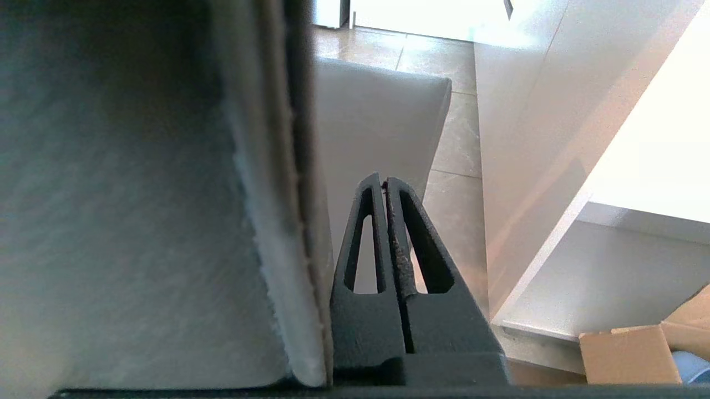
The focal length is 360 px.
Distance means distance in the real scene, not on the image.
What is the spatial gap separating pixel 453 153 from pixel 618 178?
0.838m

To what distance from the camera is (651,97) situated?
13.26 inches

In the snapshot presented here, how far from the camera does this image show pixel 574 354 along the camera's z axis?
767 mm

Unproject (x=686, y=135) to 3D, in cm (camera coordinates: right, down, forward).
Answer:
(34.5, -6.9, 37.1)

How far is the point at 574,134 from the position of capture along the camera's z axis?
0.467 metres

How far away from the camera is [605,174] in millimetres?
409

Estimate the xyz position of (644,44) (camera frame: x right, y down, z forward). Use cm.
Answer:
(28.0, -15.4, 34.6)

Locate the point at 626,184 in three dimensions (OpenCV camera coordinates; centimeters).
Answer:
(31.7, -2.0, 41.8)

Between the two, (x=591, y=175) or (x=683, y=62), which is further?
(x=591, y=175)

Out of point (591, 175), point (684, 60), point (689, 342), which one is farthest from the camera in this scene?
point (689, 342)

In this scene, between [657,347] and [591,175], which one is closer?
[591,175]

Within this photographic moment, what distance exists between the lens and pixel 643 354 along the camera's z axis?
589 millimetres

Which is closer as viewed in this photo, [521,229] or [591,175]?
[591,175]

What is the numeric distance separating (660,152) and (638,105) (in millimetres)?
84

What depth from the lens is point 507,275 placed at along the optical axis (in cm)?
64.5

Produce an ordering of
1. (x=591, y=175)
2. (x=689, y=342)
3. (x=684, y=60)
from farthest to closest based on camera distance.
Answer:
(x=689, y=342) → (x=591, y=175) → (x=684, y=60)

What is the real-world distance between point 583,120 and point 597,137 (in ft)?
0.171

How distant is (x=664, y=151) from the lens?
0.387 metres

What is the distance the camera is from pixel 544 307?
698 millimetres

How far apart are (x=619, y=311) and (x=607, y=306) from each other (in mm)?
21

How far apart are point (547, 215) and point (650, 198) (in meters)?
0.120

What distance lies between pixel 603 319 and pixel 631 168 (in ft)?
1.410

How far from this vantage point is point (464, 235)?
1001mm
